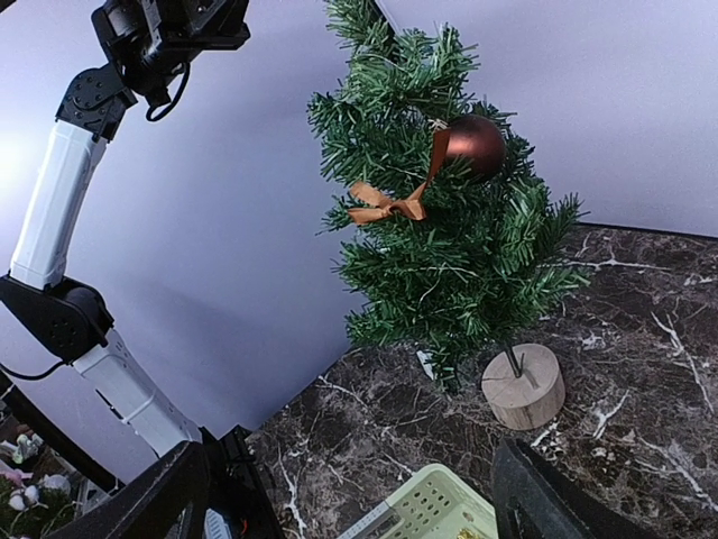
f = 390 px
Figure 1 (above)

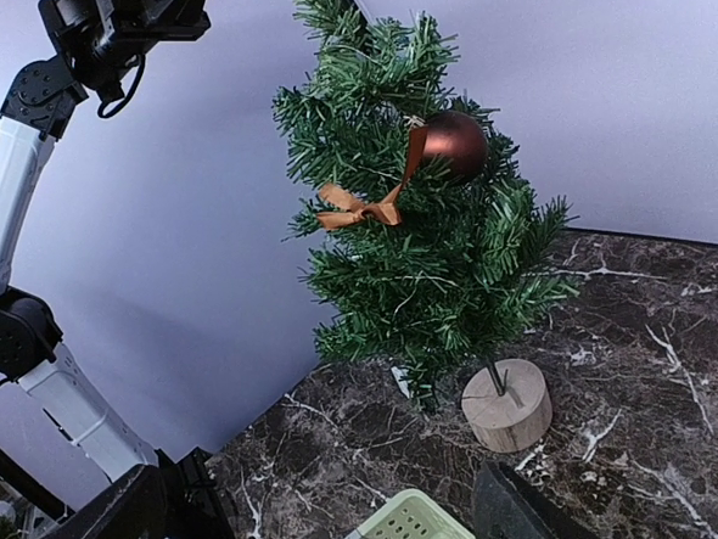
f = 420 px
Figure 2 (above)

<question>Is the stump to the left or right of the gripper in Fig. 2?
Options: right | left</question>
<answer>right</answer>
